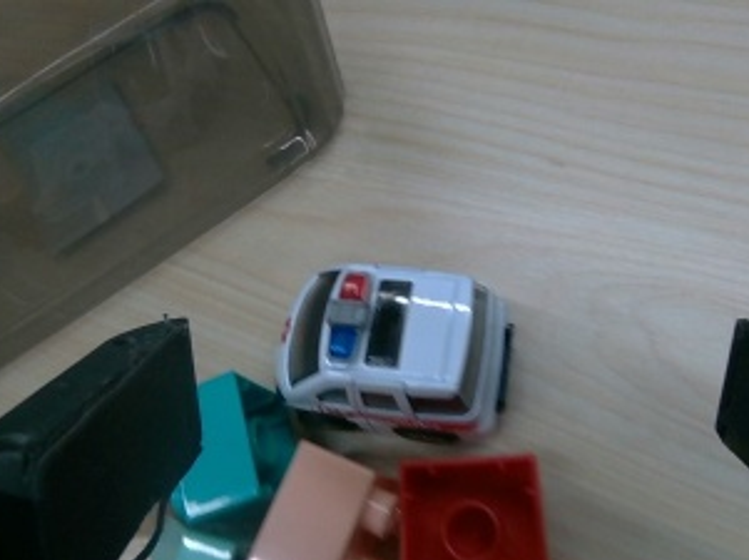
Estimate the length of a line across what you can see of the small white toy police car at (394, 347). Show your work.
Physical size ≈ 4.1 cm
Edges: (384, 429), (405, 269)
Size in pixels = √((405 − 384)² + (429 − 269)²) = 161 px
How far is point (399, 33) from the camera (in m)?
0.21
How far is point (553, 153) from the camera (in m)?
0.18
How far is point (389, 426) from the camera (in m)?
0.14
